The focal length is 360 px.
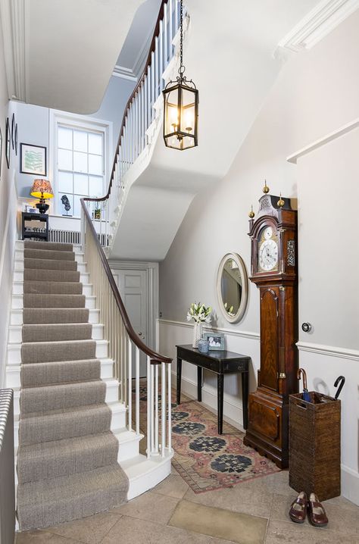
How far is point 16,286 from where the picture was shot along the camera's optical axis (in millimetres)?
4234

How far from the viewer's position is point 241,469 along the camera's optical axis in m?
2.98

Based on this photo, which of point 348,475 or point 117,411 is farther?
point 117,411

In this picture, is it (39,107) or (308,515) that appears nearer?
(308,515)

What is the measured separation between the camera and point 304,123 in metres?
3.17

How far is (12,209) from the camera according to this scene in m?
4.58

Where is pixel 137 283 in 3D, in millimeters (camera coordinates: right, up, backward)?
(-740, -207, -6402)

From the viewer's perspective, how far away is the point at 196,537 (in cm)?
216

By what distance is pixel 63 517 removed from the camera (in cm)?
230

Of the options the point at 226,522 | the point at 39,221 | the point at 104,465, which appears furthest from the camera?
the point at 39,221

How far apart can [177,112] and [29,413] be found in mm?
2558

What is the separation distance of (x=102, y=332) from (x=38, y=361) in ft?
2.52

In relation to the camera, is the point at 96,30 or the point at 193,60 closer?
the point at 96,30

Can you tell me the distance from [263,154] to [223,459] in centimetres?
290

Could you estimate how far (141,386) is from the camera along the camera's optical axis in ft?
18.5

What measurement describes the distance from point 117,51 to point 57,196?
457 cm

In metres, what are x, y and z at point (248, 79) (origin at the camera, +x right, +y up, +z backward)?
(0.60, 1.69, -3.20)

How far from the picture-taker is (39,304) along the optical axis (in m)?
4.11

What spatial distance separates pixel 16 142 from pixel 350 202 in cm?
424

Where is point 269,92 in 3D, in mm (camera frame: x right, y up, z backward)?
(884, 1771, -3580)

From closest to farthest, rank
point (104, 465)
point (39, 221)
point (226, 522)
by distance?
point (226, 522) → point (104, 465) → point (39, 221)

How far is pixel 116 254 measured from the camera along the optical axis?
18.5 feet

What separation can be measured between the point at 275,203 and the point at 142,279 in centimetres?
369
